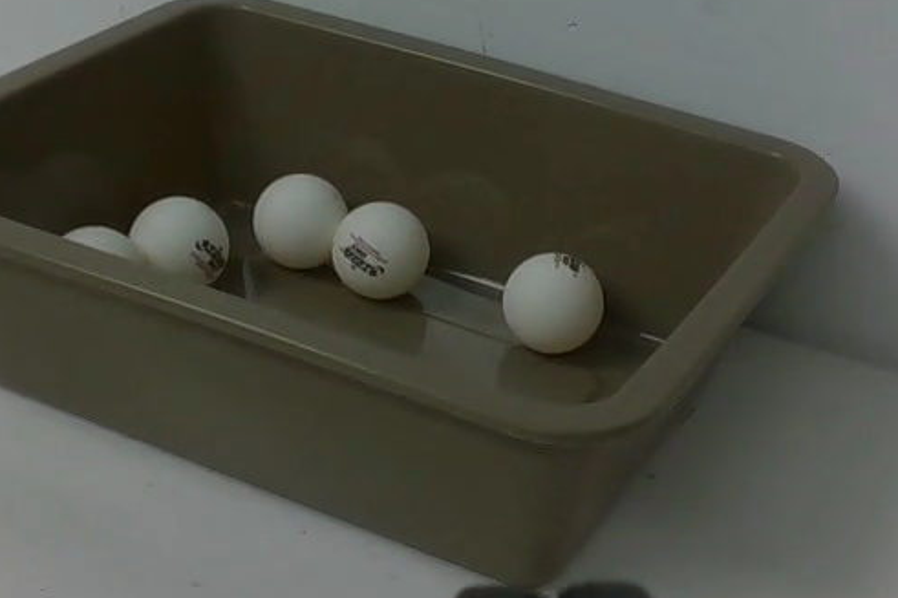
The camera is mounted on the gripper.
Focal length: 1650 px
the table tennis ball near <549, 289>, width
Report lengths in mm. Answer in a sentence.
To grasp the table tennis ball near <549, 289>, the gripper must open about 40 millimetres.
